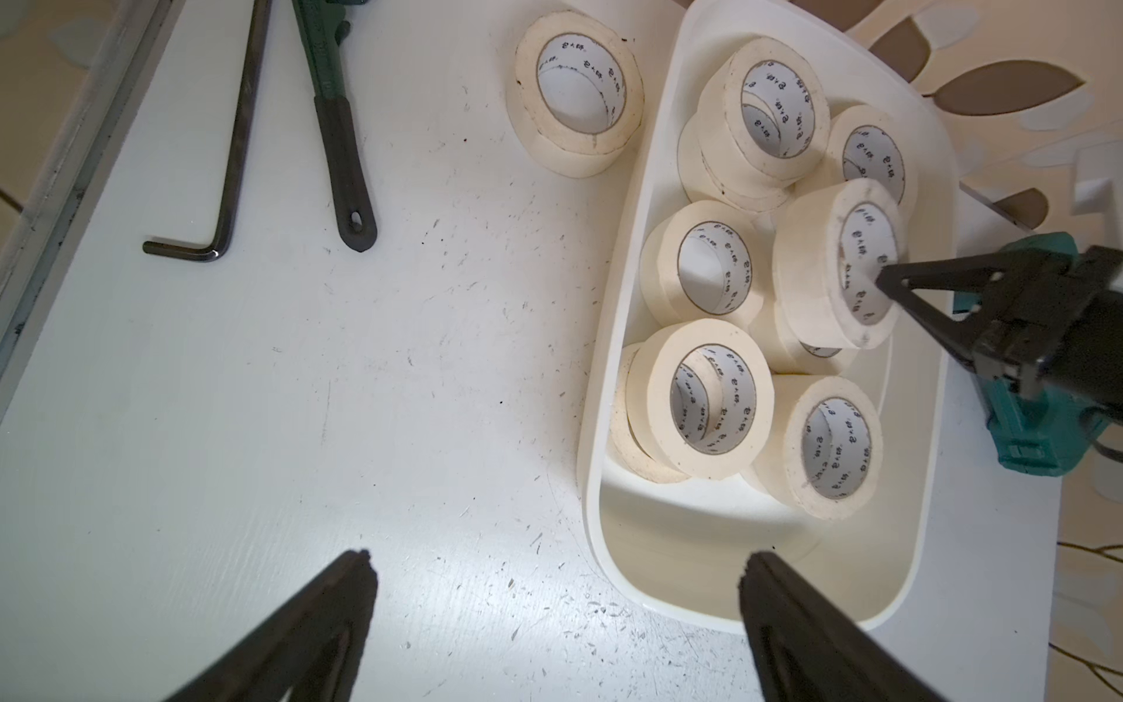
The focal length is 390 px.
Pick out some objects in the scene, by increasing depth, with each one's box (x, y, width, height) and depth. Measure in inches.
green pipe wrench: [292, 0, 85, 252], 11.3 in
white plastic tray: [577, 0, 380, 632], 14.3 in

